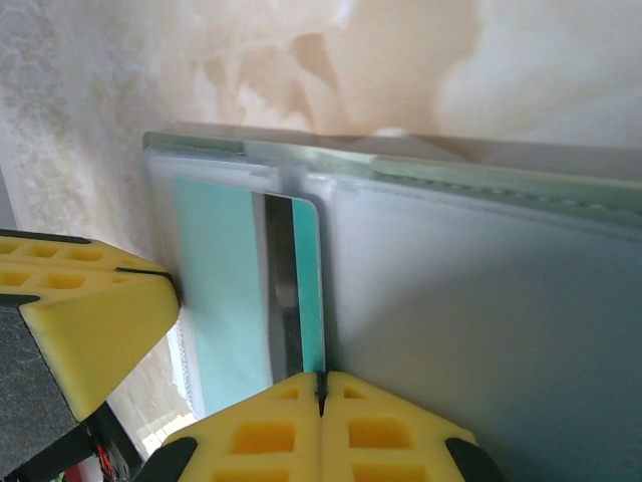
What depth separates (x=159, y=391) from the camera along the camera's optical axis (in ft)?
0.718

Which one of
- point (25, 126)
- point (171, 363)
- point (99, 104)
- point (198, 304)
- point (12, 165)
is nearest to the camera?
point (198, 304)

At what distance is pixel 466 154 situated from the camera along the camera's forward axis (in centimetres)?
6.2

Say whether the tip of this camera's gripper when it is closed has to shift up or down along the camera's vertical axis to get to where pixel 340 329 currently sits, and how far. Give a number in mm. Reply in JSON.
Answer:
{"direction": "up", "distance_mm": 17}

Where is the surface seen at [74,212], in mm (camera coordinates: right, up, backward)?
(-158, 21, -251)

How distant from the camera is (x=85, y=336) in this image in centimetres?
10.0

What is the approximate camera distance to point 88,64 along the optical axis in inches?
6.58

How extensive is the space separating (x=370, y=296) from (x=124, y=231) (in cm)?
15.5

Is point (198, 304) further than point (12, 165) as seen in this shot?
No

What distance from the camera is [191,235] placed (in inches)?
4.80

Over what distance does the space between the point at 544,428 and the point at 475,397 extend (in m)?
0.011

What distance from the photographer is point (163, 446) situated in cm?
6.2

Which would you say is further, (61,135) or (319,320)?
(61,135)

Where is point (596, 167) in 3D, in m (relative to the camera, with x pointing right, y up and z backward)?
(0.035, 0.010, -0.050)

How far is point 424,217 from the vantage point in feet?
0.214

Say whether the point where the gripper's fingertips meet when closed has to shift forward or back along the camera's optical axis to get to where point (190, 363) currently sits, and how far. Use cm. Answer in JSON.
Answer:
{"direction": "forward", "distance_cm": 5.5}

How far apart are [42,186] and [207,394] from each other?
258 millimetres

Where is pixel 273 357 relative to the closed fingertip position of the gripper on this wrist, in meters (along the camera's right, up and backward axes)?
(-0.013, 0.006, -0.011)

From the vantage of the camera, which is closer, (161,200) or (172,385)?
(161,200)

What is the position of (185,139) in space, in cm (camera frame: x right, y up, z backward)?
(-4.3, 3.3, -12.3)

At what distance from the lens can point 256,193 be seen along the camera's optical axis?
0.094 metres

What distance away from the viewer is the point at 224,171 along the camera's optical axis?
0.334ft

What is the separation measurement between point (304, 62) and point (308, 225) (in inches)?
1.32

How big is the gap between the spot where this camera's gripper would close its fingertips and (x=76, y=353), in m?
0.063

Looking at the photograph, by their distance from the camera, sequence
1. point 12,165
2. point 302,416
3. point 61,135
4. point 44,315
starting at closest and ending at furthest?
1. point 302,416
2. point 44,315
3. point 61,135
4. point 12,165

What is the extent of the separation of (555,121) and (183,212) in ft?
0.336
